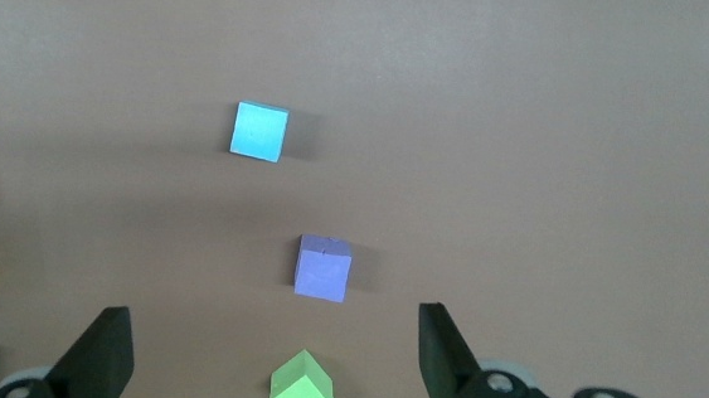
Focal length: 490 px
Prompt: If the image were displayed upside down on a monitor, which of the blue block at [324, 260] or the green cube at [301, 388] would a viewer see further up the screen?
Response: The green cube.

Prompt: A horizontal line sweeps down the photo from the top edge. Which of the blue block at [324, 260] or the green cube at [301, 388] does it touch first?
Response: The blue block.

